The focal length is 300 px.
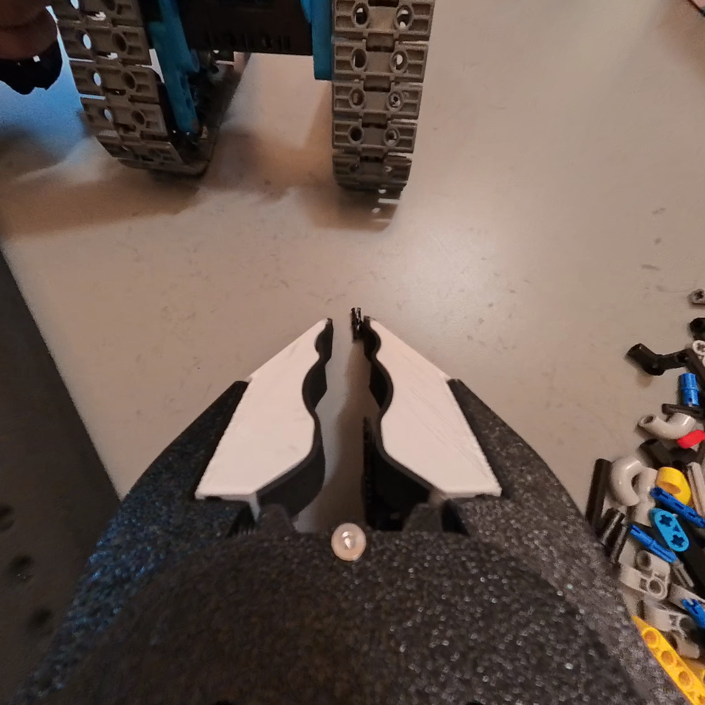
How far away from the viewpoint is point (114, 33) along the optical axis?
120 mm

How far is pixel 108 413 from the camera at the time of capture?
0.480 feet

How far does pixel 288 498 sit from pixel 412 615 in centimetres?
3.5

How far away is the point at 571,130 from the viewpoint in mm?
180

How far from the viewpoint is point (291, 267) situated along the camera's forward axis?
164mm

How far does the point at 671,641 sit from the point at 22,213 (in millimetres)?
381

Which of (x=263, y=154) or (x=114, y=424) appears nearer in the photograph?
(x=114, y=424)

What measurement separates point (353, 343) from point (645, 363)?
143 millimetres

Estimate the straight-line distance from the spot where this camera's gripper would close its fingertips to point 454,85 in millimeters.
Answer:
174

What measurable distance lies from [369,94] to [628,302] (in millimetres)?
164

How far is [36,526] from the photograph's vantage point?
118 millimetres

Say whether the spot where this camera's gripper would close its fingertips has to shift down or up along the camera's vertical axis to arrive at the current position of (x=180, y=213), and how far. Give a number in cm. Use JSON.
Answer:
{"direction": "up", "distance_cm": 6.6}

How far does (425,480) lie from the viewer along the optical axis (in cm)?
6.5

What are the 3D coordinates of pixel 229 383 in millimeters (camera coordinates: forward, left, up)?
(149, 62, -16)

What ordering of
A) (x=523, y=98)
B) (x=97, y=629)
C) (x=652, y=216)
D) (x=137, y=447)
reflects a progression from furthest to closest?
1. (x=523, y=98)
2. (x=652, y=216)
3. (x=137, y=447)
4. (x=97, y=629)

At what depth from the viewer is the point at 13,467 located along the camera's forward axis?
12.3cm

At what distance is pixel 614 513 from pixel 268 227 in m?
0.219

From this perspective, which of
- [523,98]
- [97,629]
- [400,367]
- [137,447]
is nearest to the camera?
[97,629]

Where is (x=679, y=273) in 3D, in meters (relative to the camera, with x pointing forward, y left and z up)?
(0.158, -0.175, 0.042)

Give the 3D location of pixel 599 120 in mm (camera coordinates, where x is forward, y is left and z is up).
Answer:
(182, -152, 142)

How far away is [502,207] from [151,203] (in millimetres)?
204

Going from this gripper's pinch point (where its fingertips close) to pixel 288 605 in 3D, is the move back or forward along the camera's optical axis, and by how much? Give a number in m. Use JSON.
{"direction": "back", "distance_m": 0.108}

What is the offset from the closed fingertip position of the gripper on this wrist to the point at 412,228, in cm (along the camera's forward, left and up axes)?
(1.5, -3.5, 5.5)

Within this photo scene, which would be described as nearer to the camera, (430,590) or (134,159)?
(430,590)

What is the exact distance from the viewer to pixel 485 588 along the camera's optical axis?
0.150ft

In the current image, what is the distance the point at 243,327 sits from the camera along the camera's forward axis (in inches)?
6.14

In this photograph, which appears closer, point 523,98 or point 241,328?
point 241,328
